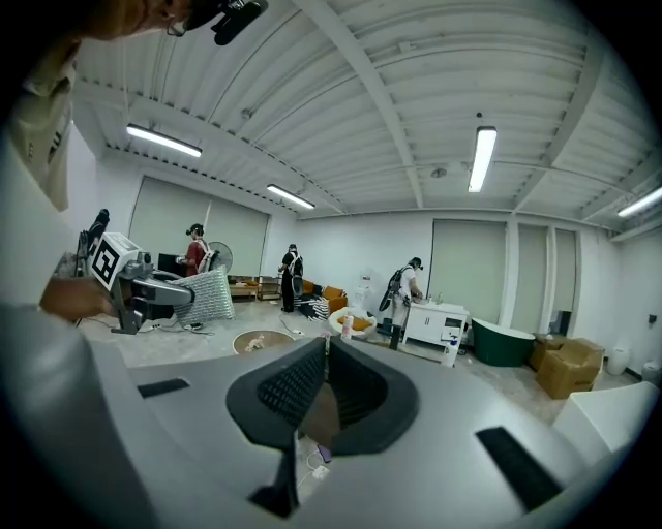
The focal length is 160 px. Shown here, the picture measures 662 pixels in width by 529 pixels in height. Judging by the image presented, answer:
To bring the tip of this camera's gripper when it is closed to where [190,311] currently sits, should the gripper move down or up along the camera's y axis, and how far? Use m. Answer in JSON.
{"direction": "down", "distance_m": 0.032}

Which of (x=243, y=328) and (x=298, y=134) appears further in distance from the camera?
(x=243, y=328)

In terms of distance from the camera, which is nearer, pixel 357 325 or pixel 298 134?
pixel 298 134

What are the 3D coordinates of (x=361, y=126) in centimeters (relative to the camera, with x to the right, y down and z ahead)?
(35.3, -159.5, 148.4)

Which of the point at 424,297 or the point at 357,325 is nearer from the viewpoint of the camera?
the point at 357,325

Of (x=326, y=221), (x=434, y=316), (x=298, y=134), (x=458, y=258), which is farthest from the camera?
(x=326, y=221)

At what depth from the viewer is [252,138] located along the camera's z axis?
5.894 ft

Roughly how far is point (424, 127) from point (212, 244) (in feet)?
13.564

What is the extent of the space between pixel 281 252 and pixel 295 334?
9.900ft

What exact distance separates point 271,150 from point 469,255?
4.107 metres

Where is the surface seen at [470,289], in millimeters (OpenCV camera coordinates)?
(2756, 556, 2490)

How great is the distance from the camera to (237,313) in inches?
116.56

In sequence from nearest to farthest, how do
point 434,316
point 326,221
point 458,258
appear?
point 434,316 → point 458,258 → point 326,221

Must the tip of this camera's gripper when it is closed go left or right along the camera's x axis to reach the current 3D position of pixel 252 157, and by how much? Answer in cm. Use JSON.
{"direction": "left", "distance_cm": 120.6}

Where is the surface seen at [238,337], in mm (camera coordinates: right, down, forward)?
(-907, 737, 1310)

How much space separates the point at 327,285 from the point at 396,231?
229.1cm

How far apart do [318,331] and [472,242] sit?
360.5cm

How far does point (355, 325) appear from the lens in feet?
8.478

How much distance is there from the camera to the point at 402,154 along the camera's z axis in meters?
1.598

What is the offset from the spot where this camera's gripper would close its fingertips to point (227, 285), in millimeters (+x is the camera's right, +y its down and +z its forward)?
(-168, -13, 126)

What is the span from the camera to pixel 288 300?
3639 mm

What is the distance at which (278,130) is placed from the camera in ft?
5.407

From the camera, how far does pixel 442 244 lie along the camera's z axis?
289.9 centimetres

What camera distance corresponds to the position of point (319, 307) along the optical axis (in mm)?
3543

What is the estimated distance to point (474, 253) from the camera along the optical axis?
8.231ft

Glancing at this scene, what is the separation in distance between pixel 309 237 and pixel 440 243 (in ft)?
11.834

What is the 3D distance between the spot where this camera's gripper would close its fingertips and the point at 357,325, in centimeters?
274.2
